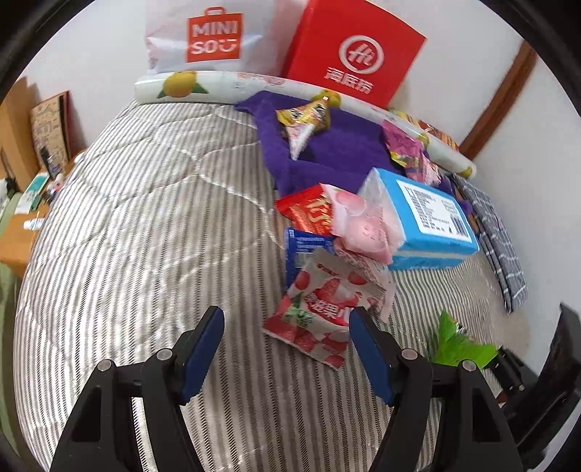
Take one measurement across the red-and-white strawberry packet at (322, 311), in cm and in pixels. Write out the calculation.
Actual size ≈ 6.9 cm
Edges: (300, 350), (349, 264)
Size in pixels = √((349 - 300)² + (350 - 264)²) = 99 px
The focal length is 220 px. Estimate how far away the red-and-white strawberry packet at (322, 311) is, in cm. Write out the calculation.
Depth = focal length · actual size / size in pixels = 220 · 6.9 / 99 = 15.3 cm
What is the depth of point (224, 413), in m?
0.110
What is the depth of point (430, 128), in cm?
47.7
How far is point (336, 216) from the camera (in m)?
0.143
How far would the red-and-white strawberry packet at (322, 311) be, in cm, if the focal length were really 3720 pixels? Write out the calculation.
Depth = focal length · actual size / size in pixels = 3720 · 6.9 / 99 = 259.3 cm
